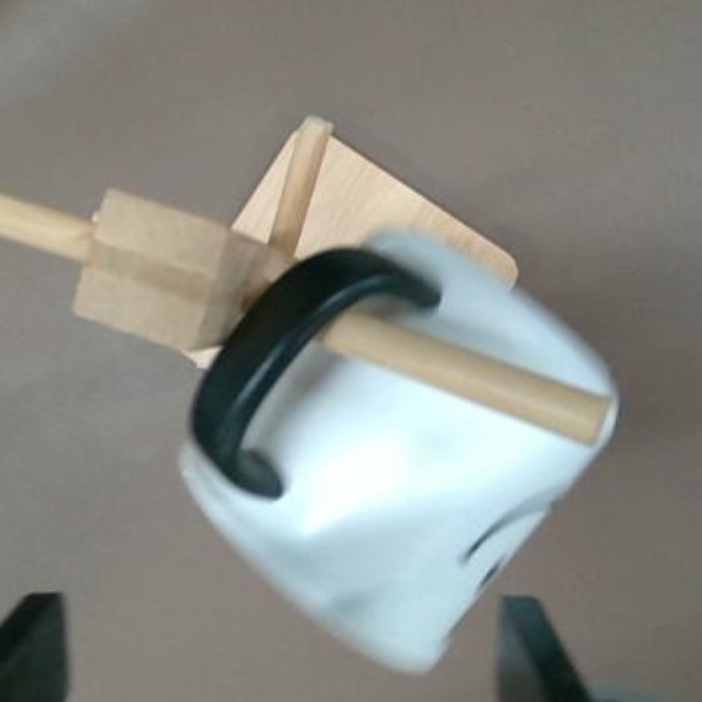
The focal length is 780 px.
**Question:** Is my end effector aligned on the black handle inside 4.6cm?
**Answer:** no

